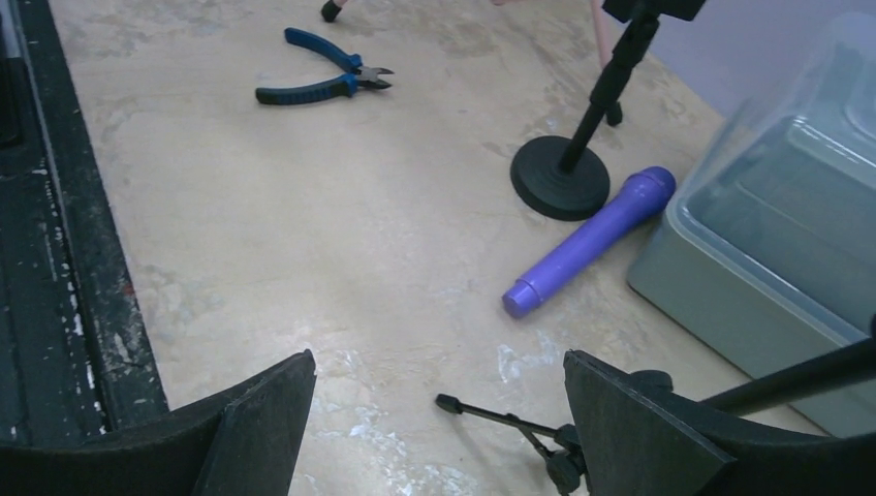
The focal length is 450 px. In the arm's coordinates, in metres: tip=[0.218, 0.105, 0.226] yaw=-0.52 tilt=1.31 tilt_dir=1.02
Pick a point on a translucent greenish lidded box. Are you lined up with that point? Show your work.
Translucent greenish lidded box: pixel (775, 238)
Where the gripper would land if it went straight down: (400, 461)
Gap right in the image ≈ 0.240 m
Gap up in the image ≈ 0.120 m
Image right, in the arm's axes = (cos(yaw), sin(yaw)) = (cos(-0.52), sin(-0.52)) = (0.868, -0.497)
Image up, in the arm's axes = (-sin(yaw), cos(yaw)) = (0.497, 0.868)
Move = gap right × image right + gap up × image up = 0.240 × (0.868, -0.497) + 0.120 × (0.497, 0.868) = (0.268, -0.015) m
Target = tip + move = (0.218, 0.105) + (0.268, -0.015) = (0.486, 0.090) m
Length of the move = √(0.268² + (-0.015)²) = 0.268 m
Lined up (within 0.02 m)? 0.268 ≥ 0.02, so no
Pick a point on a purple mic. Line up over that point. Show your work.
Purple mic: pixel (590, 243)
Where the gripper would land if it went straight down: (400, 461)
Gap right in the image ≈ 0.165 m
Gap up in the image ≈ 0.182 m
Image right, in the arm's axes = (cos(yaw), sin(yaw)) = (cos(-0.52), sin(-0.52)) = (0.868, -0.497)
Image up, in the arm's axes = (-sin(yaw), cos(yaw)) = (0.497, 0.868)
Move = gap right × image right + gap up × image up = 0.165 × (0.868, -0.497) + 0.182 × (0.497, 0.868) = (0.234, 0.076) m
Target = tip + move = (0.218, 0.105) + (0.234, 0.076) = (0.452, 0.181) m
Length of the move = √(0.234² + 0.076²) = 0.246 m
Lined up before the move (within 0.02 m)? 0.246 ≥ 0.02, so no
